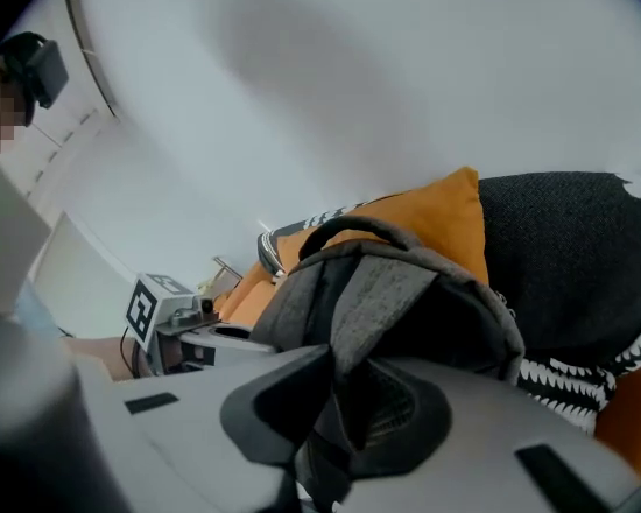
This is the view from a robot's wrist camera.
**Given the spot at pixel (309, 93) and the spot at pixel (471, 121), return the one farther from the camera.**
the spot at pixel (309, 93)

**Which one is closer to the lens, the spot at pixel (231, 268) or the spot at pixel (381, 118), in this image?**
the spot at pixel (381, 118)

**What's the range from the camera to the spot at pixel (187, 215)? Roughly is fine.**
1.5 meters

